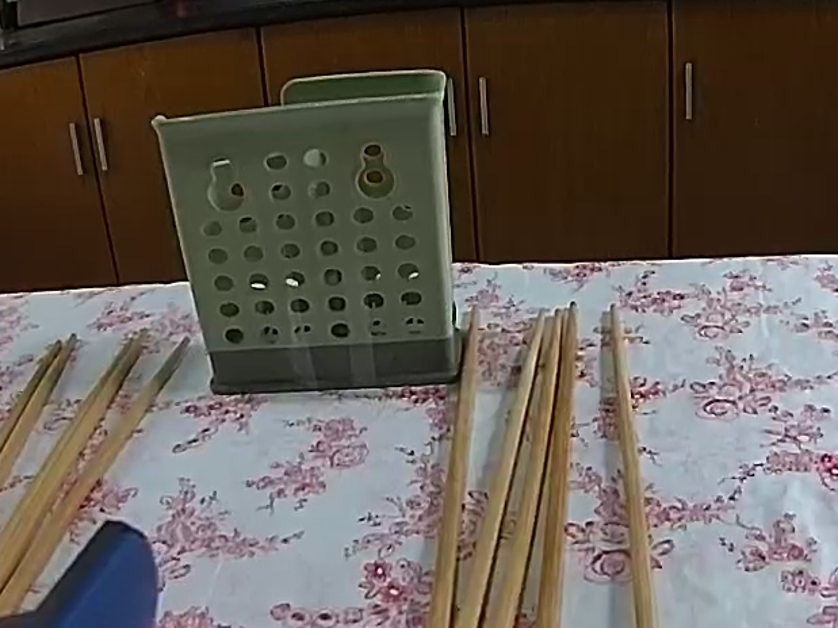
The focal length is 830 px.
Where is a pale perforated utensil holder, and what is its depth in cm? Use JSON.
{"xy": [310, 213], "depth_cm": 36.7}
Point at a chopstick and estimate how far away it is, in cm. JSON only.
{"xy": [627, 414], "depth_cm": 36.3}
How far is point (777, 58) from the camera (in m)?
1.469
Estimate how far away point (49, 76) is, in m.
1.426
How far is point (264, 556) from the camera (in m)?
0.291
